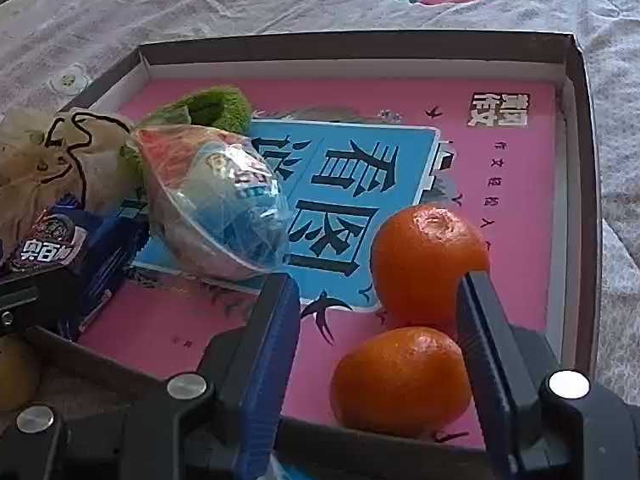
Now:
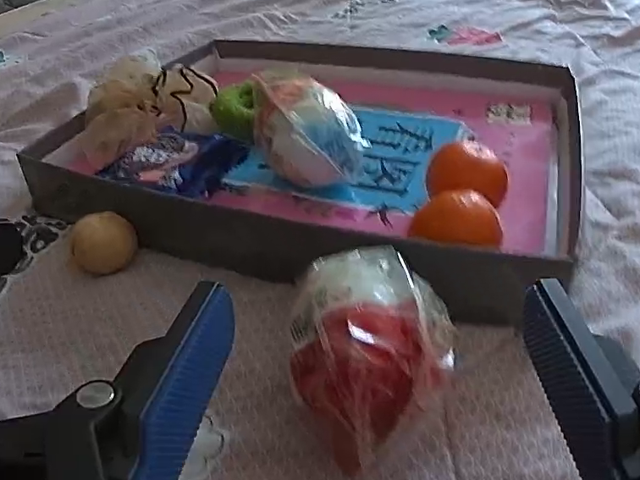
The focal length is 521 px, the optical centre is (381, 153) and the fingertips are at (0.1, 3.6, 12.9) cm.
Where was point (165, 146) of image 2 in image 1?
[54, 237]
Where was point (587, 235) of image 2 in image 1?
[606, 320]
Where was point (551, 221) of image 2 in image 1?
[556, 300]
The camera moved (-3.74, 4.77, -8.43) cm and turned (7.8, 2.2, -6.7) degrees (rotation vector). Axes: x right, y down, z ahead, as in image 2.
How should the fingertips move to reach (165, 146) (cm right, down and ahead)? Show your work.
Match in image 1: (54, 237)
Lens distortion: too large to triangulate
Estimated depth ≈ 26.6 cm
Right of the camera ≈ -11.8 cm
Down from the camera ≈ -0.3 cm
Offset = (right, down, depth) - fingertips = (-11.8, -0.3, 26.6) - (0.1, 3.6, 12.9) = (-11.9, -3.9, 13.7) cm
Would closing now pinch that exact spot? no
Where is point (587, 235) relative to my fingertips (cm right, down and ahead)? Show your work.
Match in image 1: (606, 320)
Lens distortion: noticeable, but triangulation still works here
Without the rotation = (606, 320) rotated by (-7.8, -2.2, 6.7) degrees = (569, 425)
Shift in y = 425 - 235 = 190 px
Pixels from centre = 425 - 153 = 272 px
Depth = (focal length * move down - pixels from centre * move ahead) / shift = (521 * 4.77 - 272 * (-8.43)) / 190 = (2485.17 - (-2292.96)) / 190 = 4778.13 / 190 = 25.1 cm
Right of the camera ≈ 10.6 cm
Down from the camera ≈ 4.3 cm
Offset = (right, down, depth) - fingertips = (10.6, 4.3, 25.1) - (0.1, 3.6, 12.9) = (10.5, 0.7, 12.2) cm
Would closing now pinch that exact spot? no
